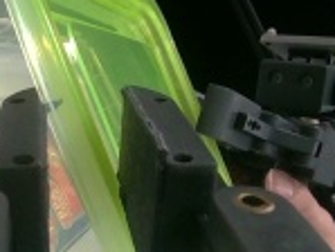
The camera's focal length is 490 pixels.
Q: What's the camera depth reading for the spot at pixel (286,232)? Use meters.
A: 0.067 meters
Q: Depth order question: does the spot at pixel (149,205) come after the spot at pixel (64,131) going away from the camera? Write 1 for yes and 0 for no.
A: 0
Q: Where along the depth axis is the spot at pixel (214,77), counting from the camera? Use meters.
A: 1.229 meters
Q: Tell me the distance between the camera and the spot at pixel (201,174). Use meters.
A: 0.078 meters
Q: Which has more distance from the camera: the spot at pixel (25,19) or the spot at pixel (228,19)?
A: the spot at pixel (228,19)
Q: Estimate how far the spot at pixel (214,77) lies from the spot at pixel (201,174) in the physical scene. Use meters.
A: 1.162 meters
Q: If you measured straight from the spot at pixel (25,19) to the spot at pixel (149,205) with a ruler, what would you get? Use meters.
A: 0.056 meters
